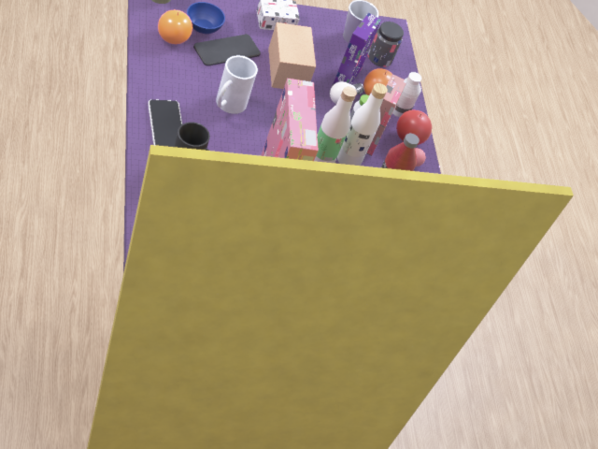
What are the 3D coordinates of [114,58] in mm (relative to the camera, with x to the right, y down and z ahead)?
(-660, -593, 3641)

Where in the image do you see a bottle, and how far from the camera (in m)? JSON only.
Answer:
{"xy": [334, 127], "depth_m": 2.185}

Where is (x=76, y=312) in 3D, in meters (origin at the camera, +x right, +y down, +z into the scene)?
(-0.652, 0.258, 2.976)

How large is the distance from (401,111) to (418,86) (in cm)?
7.9

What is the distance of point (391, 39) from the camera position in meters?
2.490

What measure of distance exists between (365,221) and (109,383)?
74.3 centimetres

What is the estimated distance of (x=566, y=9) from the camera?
14.864ft

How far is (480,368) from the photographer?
10.575 feet

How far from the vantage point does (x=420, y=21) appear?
4.213 metres

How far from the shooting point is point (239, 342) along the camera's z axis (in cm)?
211.9

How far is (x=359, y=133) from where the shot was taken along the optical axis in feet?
7.335

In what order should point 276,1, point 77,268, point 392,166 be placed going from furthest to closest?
point 77,268
point 276,1
point 392,166

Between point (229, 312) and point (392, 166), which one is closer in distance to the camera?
point (229, 312)

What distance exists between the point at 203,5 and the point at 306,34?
10.56 inches

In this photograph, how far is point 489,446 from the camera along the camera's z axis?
3.055 metres

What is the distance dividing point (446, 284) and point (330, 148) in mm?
423

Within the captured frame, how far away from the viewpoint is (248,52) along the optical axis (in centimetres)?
246.0

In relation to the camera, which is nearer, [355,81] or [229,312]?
[229,312]
